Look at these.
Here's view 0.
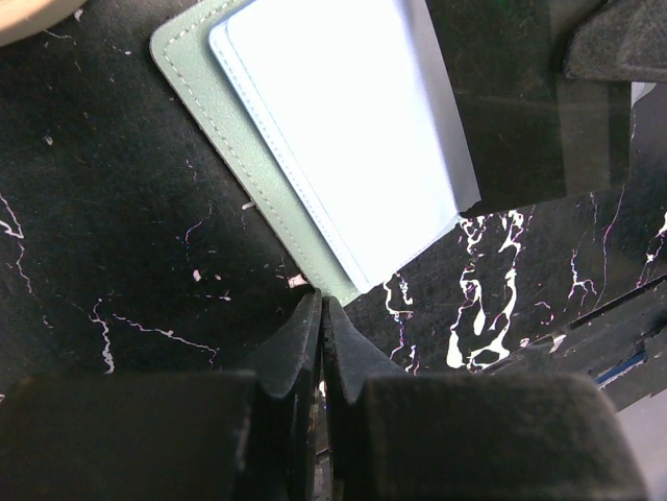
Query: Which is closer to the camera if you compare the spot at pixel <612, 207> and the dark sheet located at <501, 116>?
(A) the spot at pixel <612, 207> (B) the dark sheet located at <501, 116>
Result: (B) the dark sheet located at <501, 116>
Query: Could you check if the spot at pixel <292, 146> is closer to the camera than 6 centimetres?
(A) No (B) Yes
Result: (A) No
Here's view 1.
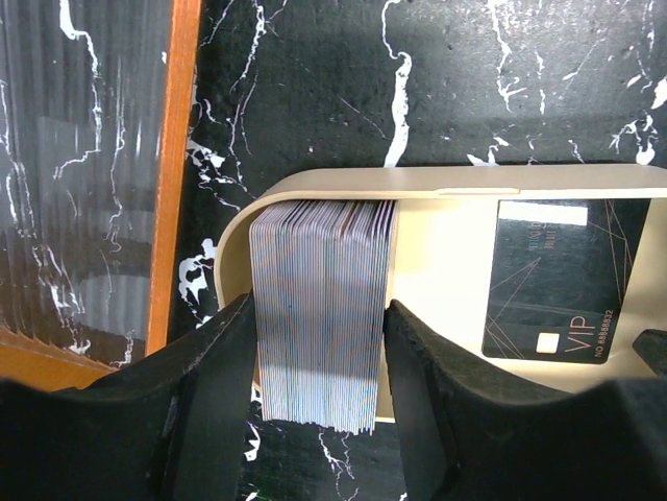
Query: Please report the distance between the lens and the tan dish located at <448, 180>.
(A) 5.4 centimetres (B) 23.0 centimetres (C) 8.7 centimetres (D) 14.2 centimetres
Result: (D) 14.2 centimetres
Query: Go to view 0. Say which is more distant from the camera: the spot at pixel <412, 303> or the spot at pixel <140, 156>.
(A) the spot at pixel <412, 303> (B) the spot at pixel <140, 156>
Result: (A) the spot at pixel <412, 303>
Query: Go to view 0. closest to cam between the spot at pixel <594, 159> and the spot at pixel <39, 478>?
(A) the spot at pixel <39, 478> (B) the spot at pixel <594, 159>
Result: (A) the spot at pixel <39, 478>
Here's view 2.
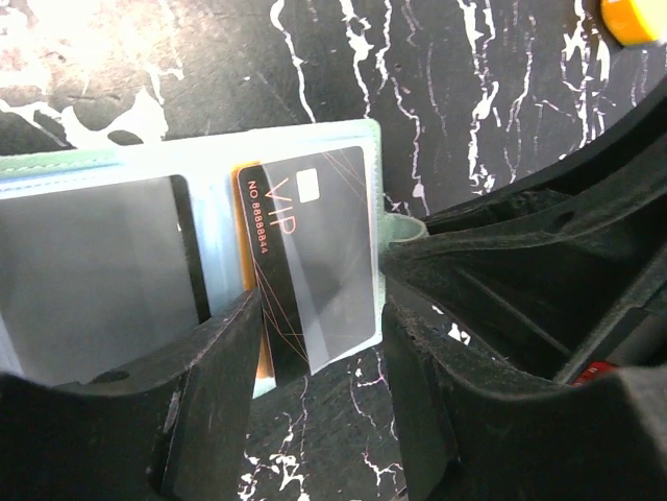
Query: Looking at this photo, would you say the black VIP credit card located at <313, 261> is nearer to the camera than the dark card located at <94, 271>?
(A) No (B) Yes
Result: (A) No
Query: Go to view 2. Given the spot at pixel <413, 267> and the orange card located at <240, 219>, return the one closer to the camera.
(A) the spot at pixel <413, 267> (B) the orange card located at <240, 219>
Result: (B) the orange card located at <240, 219>
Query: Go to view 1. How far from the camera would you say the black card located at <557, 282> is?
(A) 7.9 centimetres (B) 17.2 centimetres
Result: (B) 17.2 centimetres
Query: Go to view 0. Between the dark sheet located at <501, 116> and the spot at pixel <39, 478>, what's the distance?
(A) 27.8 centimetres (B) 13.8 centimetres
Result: (B) 13.8 centimetres
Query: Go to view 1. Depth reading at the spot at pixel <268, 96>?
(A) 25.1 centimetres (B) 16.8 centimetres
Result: (B) 16.8 centimetres
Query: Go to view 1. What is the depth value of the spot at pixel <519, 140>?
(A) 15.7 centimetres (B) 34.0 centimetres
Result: (A) 15.7 centimetres
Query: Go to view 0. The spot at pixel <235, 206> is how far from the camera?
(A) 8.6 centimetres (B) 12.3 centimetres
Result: (B) 12.3 centimetres
